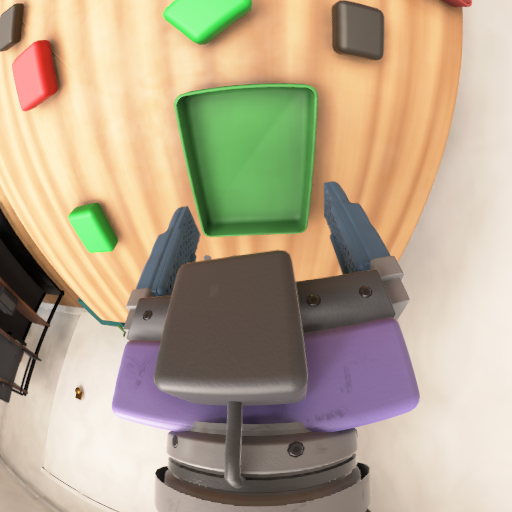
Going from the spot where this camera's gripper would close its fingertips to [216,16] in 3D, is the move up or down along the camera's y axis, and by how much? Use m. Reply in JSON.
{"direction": "up", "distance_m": 0.145}

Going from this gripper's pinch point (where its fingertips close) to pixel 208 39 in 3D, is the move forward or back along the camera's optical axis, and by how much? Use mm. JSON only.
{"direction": "back", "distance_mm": 39}

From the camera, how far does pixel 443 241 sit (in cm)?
58.8

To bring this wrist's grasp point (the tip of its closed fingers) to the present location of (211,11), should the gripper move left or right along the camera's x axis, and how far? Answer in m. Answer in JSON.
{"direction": "left", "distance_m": 0.034}

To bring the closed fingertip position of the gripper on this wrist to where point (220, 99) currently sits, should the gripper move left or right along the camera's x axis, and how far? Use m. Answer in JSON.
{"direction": "left", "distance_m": 0.033}

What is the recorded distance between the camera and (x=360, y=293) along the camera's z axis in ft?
0.22

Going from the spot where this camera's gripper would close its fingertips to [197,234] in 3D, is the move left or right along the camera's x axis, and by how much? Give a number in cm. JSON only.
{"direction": "left", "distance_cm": 4.5}

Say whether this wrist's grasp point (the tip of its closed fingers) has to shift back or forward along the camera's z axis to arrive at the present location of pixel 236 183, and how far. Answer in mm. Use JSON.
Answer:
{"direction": "forward", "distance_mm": 78}

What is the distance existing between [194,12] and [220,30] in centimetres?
2.8

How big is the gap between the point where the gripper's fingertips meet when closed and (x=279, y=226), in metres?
0.11

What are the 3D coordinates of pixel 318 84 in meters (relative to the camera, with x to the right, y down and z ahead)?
(0.057, -0.158, 0.157)

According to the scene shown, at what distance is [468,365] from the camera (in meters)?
0.41

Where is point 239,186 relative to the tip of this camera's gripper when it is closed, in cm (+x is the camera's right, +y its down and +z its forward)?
(-1.9, -4.3, 8.1)

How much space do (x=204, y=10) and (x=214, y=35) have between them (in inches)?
1.03

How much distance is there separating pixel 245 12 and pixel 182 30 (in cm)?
5.2

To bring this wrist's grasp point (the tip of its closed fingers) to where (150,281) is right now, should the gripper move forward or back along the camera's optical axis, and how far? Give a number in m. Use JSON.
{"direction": "back", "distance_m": 0.052}

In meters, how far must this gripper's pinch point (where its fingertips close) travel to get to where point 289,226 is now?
0.11

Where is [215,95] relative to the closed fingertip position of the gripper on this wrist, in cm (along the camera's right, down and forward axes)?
(-3.8, -11.3, 0.9)

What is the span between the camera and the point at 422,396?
60.5cm

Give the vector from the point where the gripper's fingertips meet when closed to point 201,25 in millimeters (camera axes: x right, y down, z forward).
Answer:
(-42, -141, -55)
